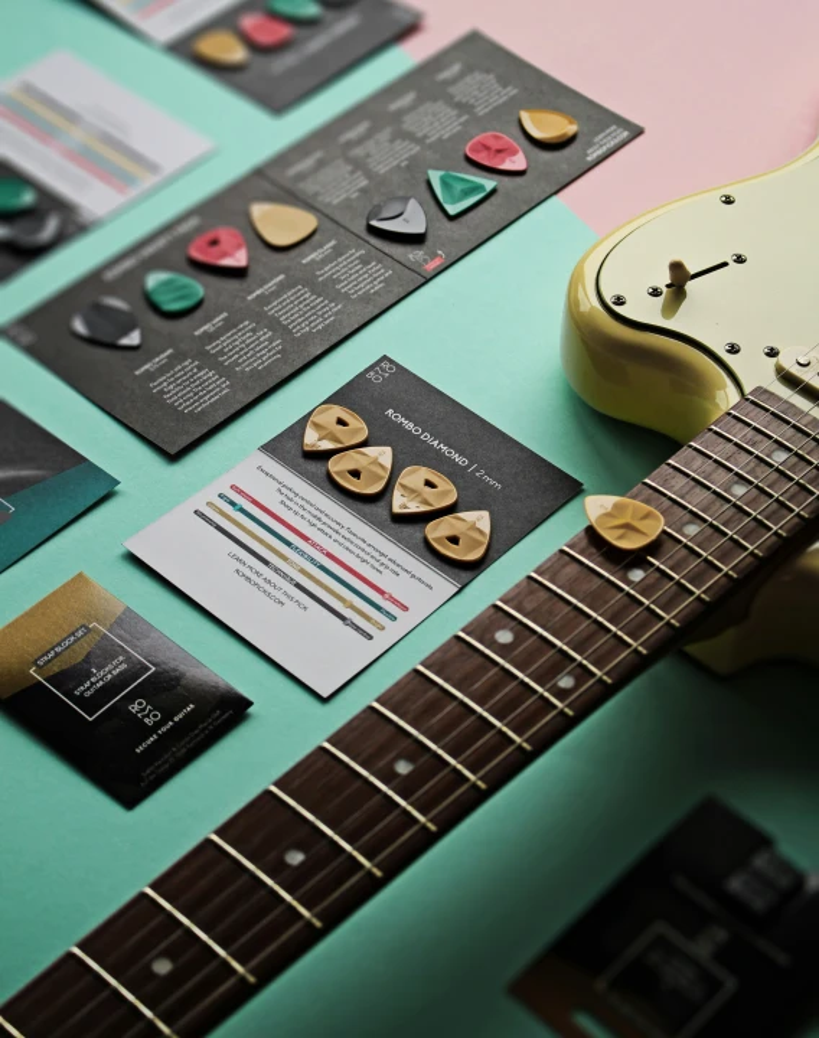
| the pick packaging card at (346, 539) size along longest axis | 15cm. |
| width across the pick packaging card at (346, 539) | 10cm. |
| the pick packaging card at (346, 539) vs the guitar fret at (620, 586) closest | The guitar fret. |
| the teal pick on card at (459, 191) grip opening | 3cm. |
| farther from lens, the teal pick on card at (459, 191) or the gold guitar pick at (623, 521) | The teal pick on card. |
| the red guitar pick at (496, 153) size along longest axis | 3cm. |
